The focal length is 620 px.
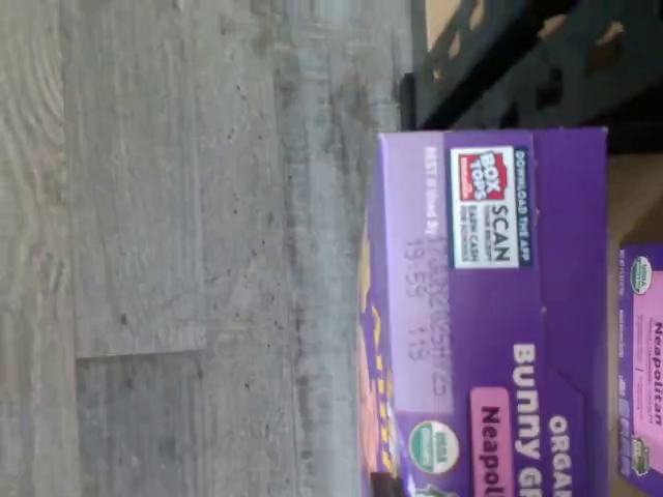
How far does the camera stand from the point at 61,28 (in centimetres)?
42.3

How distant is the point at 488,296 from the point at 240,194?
0.33m

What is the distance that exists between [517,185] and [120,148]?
1.168 ft

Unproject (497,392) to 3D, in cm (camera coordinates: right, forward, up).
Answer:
(3.2, 12.6, -2.7)

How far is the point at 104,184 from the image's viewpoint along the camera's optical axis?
423mm

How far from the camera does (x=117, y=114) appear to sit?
42.5 cm

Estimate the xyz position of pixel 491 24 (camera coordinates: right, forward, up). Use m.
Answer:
(0.063, 0.264, 0.099)

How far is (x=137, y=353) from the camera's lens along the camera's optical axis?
41.9 centimetres

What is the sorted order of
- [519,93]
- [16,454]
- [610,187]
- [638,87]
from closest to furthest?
1. [638,87]
2. [519,93]
3. [610,187]
4. [16,454]

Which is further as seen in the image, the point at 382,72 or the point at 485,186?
the point at 382,72

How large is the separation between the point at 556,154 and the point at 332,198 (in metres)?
0.32

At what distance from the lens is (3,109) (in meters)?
0.42

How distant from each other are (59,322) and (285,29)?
0.25 meters

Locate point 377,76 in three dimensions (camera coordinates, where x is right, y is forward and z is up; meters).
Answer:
(0.027, 0.447, 0.131)

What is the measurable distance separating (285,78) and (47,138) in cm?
16.5

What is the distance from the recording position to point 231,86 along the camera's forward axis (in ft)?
1.42

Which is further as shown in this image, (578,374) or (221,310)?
(221,310)

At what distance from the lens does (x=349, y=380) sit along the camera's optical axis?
1.425ft

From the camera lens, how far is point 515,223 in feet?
0.41

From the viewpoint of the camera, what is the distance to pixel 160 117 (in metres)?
0.43

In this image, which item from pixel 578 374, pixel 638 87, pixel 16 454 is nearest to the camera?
pixel 578 374

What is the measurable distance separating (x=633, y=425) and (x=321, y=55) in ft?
1.02
